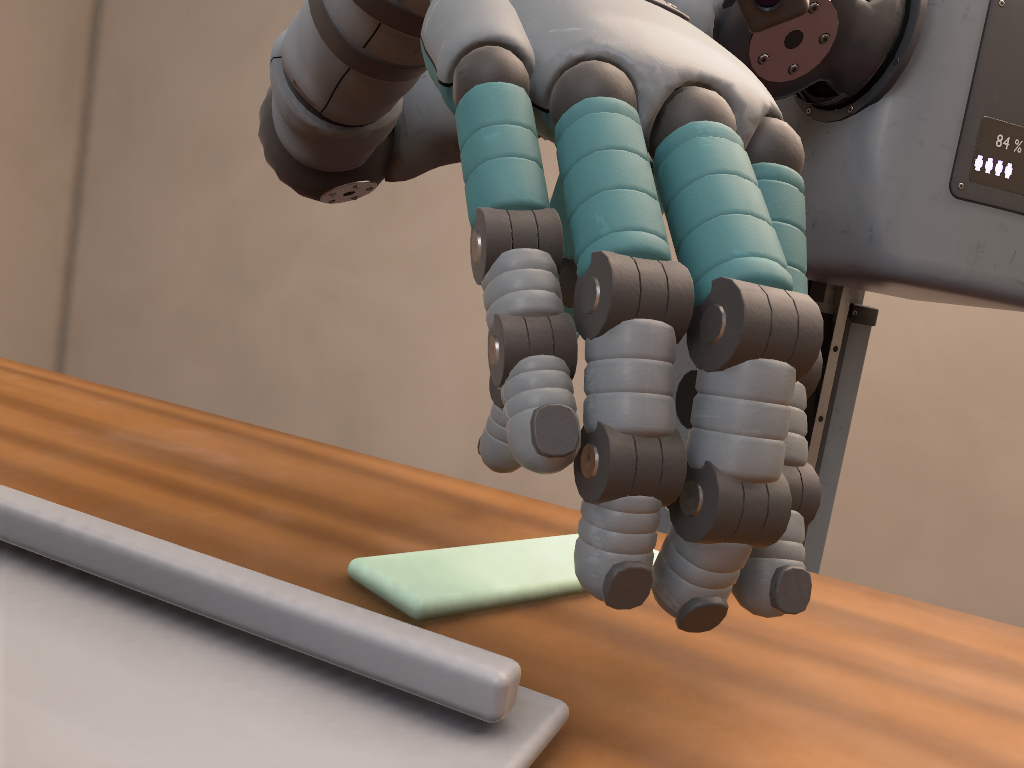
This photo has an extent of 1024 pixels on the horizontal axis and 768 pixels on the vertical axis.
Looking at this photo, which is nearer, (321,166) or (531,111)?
(531,111)

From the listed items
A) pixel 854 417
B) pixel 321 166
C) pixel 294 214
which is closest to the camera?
pixel 321 166

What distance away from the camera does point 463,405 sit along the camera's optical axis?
2422mm

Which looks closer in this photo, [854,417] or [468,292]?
[854,417]

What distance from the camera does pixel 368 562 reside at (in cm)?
19.4

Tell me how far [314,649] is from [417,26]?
282 millimetres

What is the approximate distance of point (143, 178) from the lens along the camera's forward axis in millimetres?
2820

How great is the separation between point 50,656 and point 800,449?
12.9 centimetres

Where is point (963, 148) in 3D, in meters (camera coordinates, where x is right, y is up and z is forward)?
(0.276, 0.144, 0.538)

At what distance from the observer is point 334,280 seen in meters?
2.563

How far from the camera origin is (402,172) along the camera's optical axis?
51.3cm

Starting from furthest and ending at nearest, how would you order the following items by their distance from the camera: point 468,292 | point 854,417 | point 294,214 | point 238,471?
1. point 294,214
2. point 468,292
3. point 854,417
4. point 238,471

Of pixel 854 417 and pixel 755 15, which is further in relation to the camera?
pixel 854 417

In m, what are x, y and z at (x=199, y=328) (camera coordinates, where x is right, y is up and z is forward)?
(-0.981, 0.174, 2.760)

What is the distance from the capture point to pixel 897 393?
6.571 ft

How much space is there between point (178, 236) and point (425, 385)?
3.239ft

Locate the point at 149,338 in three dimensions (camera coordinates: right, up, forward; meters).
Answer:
(-1.170, 0.147, 2.839)

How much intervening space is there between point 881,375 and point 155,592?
207.5 cm

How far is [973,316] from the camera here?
1.938 metres

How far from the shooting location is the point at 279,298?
2.639 metres

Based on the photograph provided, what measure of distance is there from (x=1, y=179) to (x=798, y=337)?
120.36 inches

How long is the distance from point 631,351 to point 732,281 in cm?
2.0

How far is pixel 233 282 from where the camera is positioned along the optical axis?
2702 mm
